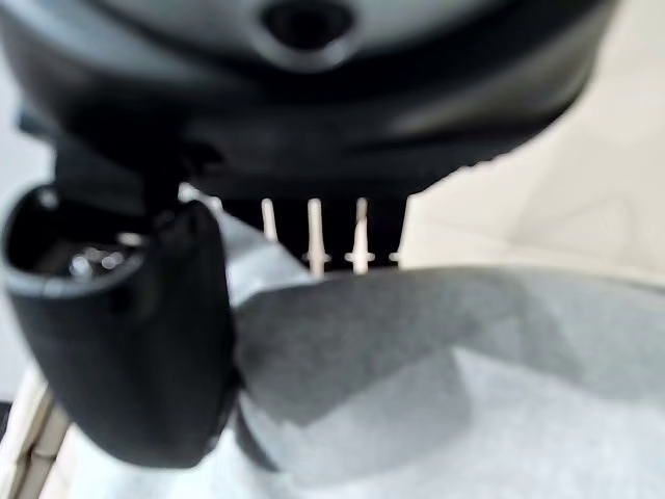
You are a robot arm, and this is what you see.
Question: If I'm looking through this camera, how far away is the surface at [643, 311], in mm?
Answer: Around 123 millimeters.

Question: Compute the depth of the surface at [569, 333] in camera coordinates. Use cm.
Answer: That's 11.4 centimeters.

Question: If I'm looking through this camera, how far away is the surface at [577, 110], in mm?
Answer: Roughly 302 millimeters from the viewpoint.

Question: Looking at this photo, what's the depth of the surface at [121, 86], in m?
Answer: The depth is 0.047 meters.

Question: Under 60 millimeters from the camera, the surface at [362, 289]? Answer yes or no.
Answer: No.

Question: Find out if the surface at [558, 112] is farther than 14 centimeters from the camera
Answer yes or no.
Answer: No.

